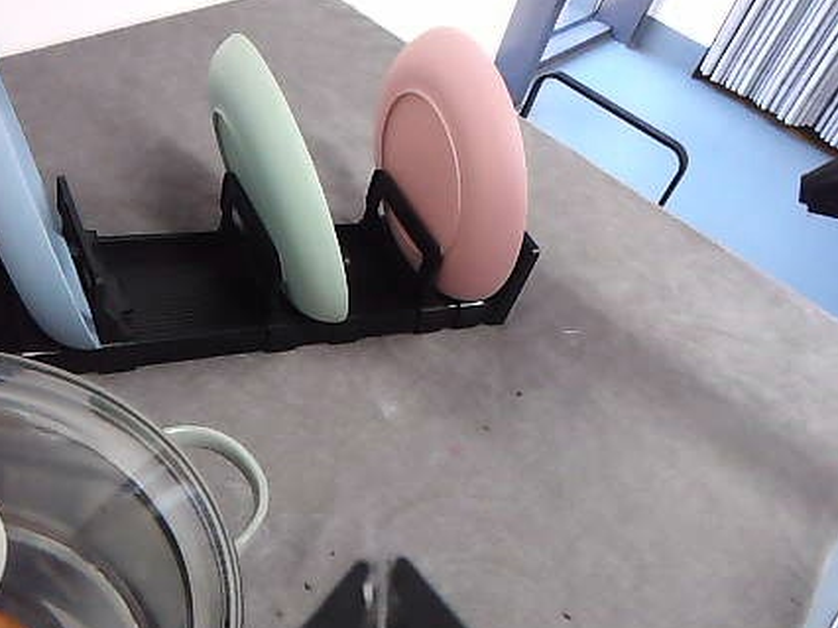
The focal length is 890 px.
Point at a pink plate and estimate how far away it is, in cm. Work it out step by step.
Location: (447, 125)
Endpoints: (404, 50), (512, 269)
Span in the image = √((512 - 404)² + (269 - 50)²) = 244 px
Actual span ≈ 17.9 cm
Depth = focal length × actual span / span in the image = 890 × 17.9 / 244 = 65.3 cm
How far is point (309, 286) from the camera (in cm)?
57.5
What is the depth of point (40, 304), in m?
0.490
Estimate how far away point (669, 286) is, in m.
0.876
